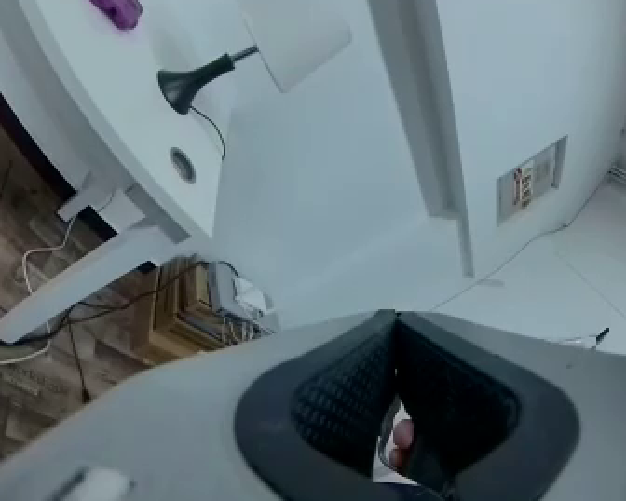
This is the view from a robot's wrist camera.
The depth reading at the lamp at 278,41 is 38.1 centimetres.
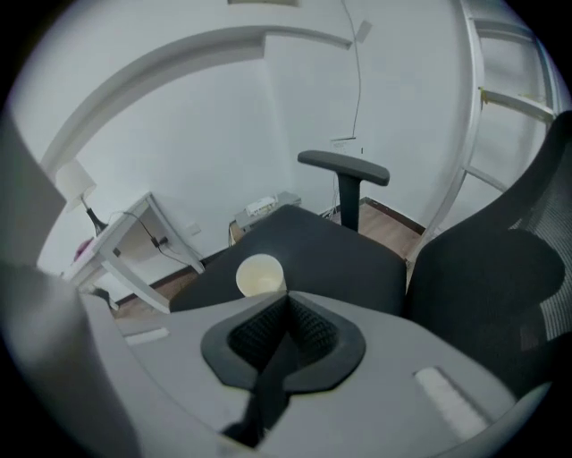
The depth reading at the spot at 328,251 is 32.5 centimetres.
